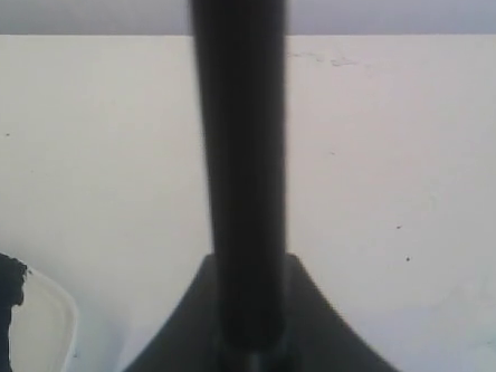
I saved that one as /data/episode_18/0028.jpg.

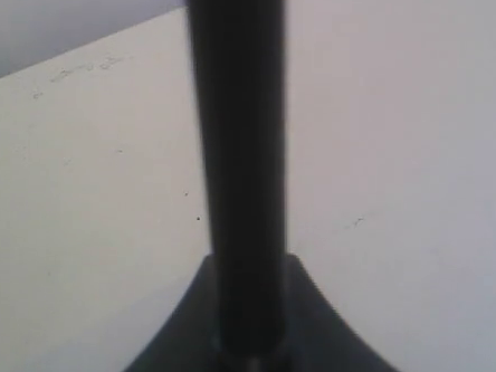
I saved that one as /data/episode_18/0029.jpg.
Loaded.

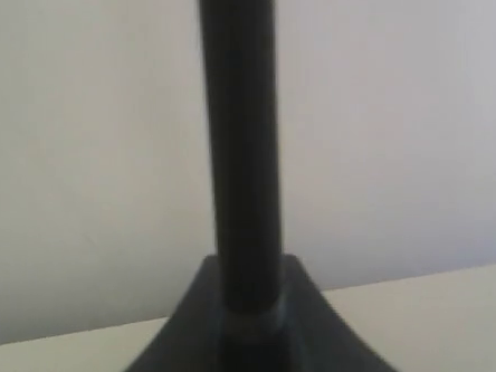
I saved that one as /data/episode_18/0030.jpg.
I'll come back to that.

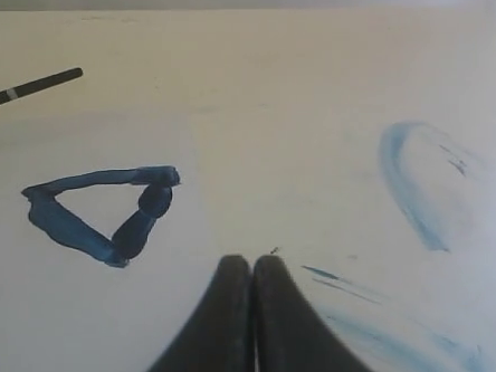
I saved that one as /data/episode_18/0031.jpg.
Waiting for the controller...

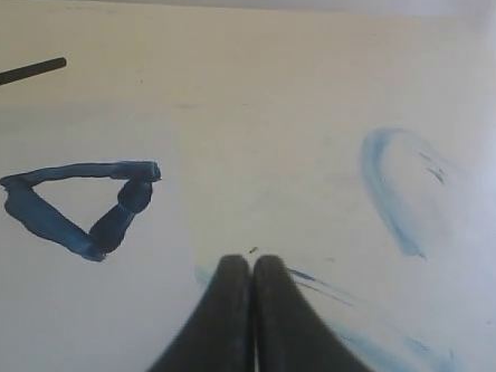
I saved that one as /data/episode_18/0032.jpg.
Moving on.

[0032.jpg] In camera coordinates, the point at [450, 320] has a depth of 32.4cm.
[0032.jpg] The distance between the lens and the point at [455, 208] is 40.4cm.
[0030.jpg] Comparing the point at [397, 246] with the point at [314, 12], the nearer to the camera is the point at [314, 12].
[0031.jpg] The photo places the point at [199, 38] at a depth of 63.2cm.
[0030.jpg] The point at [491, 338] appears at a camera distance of 61.3cm.
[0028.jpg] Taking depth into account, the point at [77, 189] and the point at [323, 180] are 19.2cm apart.
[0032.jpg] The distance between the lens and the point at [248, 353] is 9.3cm.
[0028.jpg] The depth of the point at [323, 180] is 38.6cm.
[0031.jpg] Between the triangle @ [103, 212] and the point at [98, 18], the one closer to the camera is the triangle @ [103, 212].
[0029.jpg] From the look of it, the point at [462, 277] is 30.4cm from the camera.
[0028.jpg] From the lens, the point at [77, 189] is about 43.2cm away.
